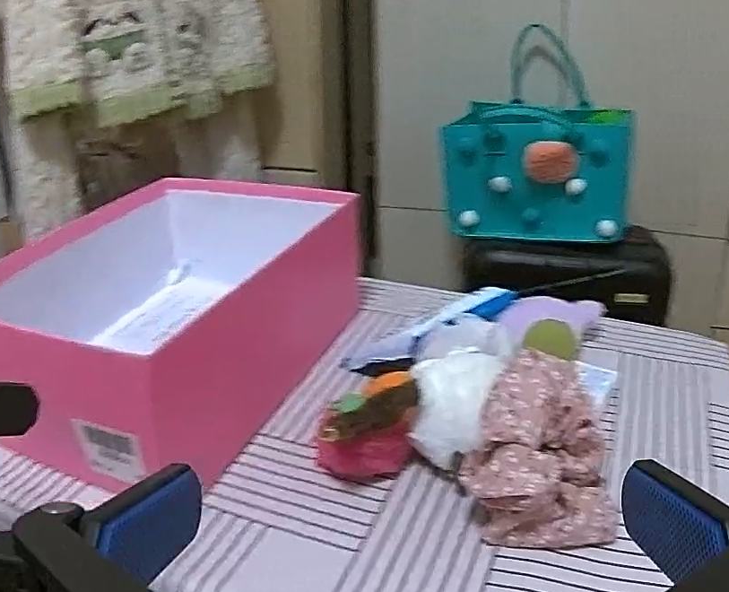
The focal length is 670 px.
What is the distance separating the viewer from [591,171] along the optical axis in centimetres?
97.1

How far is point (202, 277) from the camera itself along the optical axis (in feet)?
2.069

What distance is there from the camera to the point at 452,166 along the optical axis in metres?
1.034

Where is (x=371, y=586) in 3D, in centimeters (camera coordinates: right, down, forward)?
(0.2, 14.4, 31.1)

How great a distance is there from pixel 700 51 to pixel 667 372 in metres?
0.789

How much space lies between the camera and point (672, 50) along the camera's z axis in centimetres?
101.4

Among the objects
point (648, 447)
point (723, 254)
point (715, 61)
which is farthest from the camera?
point (723, 254)

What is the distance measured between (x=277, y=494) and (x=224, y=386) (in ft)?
0.230

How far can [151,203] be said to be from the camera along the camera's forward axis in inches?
23.07

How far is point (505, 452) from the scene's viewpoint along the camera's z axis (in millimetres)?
316

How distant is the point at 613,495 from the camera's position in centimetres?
36.1

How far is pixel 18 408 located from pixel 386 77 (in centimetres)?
108.7

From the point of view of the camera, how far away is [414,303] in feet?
1.958

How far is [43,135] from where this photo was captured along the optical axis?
988mm

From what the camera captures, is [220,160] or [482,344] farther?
[220,160]

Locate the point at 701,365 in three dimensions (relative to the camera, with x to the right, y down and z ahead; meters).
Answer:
(0.270, 0.055, 0.488)

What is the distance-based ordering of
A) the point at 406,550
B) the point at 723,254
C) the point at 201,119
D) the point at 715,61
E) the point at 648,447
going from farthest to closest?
the point at 201,119 → the point at 723,254 → the point at 715,61 → the point at 648,447 → the point at 406,550

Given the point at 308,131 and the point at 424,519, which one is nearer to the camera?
the point at 424,519

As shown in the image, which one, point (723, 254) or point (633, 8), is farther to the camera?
point (723, 254)

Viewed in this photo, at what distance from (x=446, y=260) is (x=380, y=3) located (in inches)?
20.10

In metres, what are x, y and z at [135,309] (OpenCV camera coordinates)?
(-0.209, 0.011, 0.586)

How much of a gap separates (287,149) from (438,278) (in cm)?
44.0

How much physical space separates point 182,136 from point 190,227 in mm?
800
